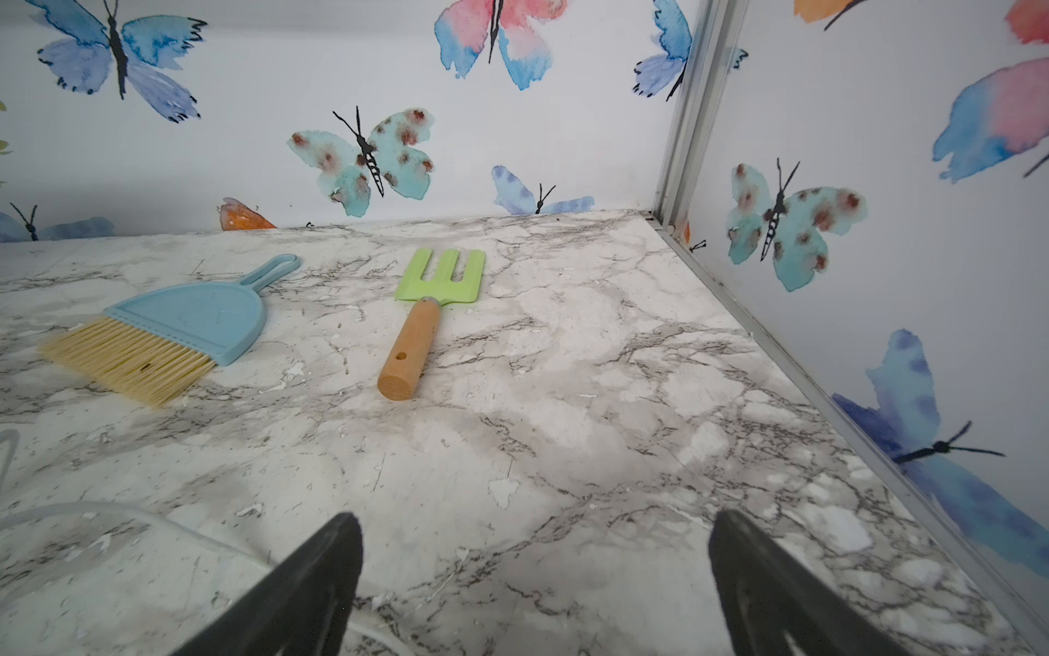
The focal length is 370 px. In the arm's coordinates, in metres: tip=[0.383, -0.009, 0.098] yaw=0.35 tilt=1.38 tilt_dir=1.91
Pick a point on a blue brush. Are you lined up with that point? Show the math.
Blue brush: pixel (187, 317)
Spot straight below the gripper: (519, 644)
Offset right in the picture ≈ -0.256 m
Offset up in the picture ≈ 0.176 m
Picture right, in the arm's axes = (cos(yaw), sin(yaw)) = (cos(0.35), sin(0.35)) = (0.939, 0.343)
Picture up, in the arm's axes = (-sin(yaw), cos(yaw)) = (-0.343, 0.939)
Move = offset right · picture right + offset up · picture up = -0.256 · (0.939, 0.343) + 0.176 · (-0.343, 0.939) = (-0.301, 0.077) m
Target = tip + move = (0.383, -0.009) + (-0.301, 0.077) = (0.082, 0.068) m
Distance to move = √((-0.301)² + 0.077²) = 0.311 m
Lined up (within 0.02 m)? 0.311 ≥ 0.02, so no
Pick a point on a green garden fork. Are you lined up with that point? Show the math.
Green garden fork: pixel (431, 306)
Spot straight below the gripper: (519, 644)
Offset right in the picture ≈ -0.071 m
Offset up in the picture ≈ 0.184 m
Picture right, in the arm's axes = (cos(yaw), sin(yaw)) = (cos(0.35), sin(0.35)) = (0.939, 0.343)
Picture up, in the arm's axes = (-sin(yaw), cos(yaw)) = (-0.343, 0.939)
Move = offset right · picture right + offset up · picture up = -0.071 · (0.939, 0.343) + 0.184 · (-0.343, 0.939) = (-0.130, 0.148) m
Target = tip + move = (0.383, -0.009) + (-0.130, 0.148) = (0.253, 0.139) m
Distance to move = √((-0.130)² + 0.148²) = 0.197 m
Lined up (within 0.02 m)? 0.197 ≥ 0.02, so no
